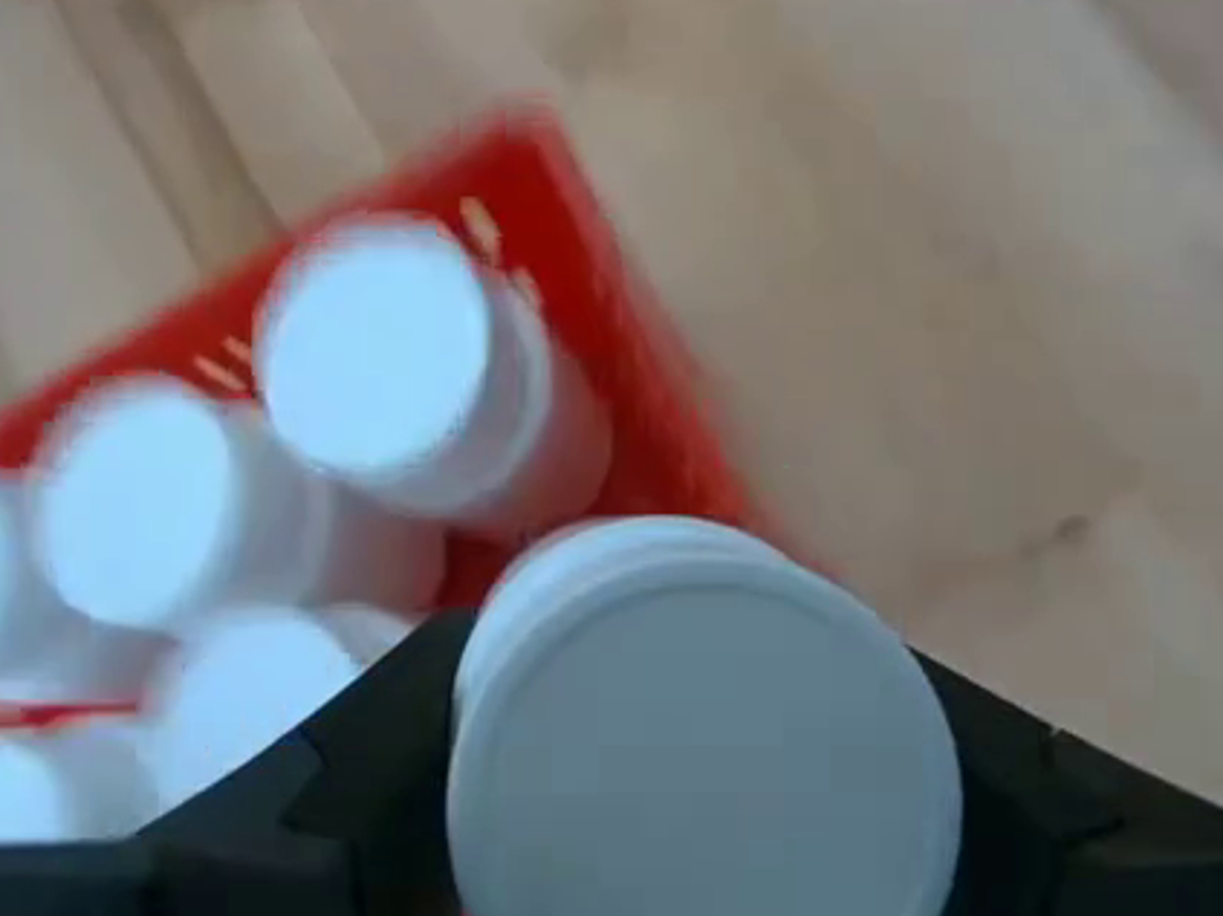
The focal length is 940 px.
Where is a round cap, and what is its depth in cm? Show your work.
Location: (709, 796)
Edges: (452, 778), (958, 778)
Span in pixels = 958 - 452 = 506 px
Actual span ~ 3.5 cm
Depth = focal length * actual span / span in pixels = 940 * 3.5 / 506 = 6.5 cm
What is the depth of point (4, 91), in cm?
26.7
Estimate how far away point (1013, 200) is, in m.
0.196
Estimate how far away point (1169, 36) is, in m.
0.193
